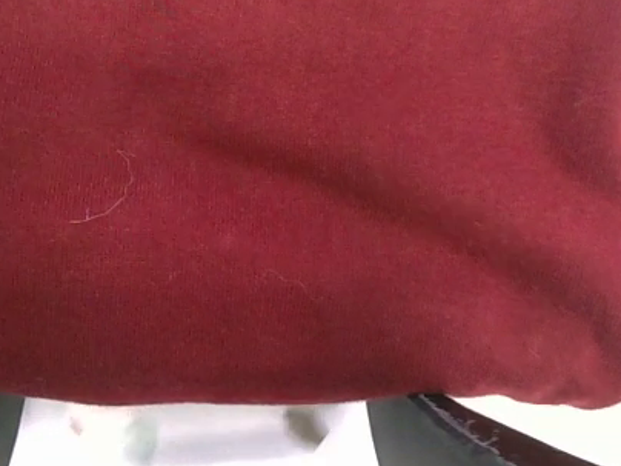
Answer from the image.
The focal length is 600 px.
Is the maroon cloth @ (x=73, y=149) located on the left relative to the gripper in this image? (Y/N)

Y

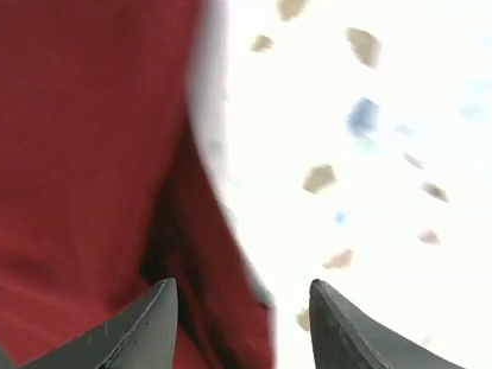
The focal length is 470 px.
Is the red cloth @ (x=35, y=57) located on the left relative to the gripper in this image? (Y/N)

Y

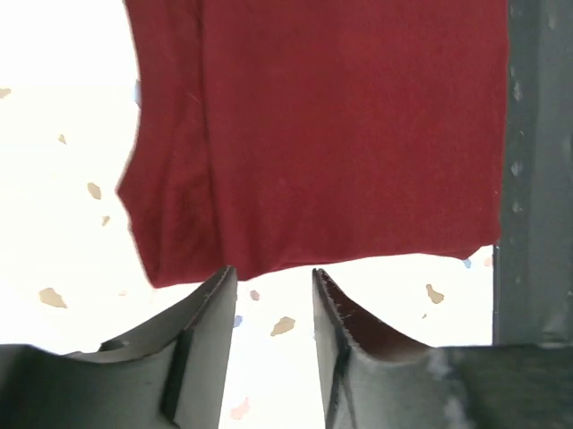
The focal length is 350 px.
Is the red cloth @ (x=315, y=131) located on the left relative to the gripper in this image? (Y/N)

N

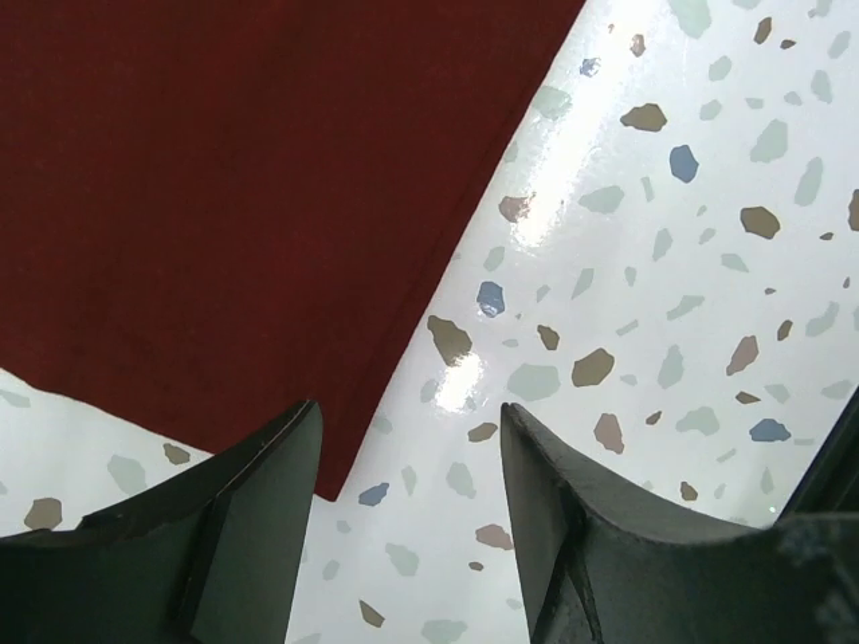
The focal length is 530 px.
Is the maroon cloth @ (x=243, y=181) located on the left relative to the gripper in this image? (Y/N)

Y

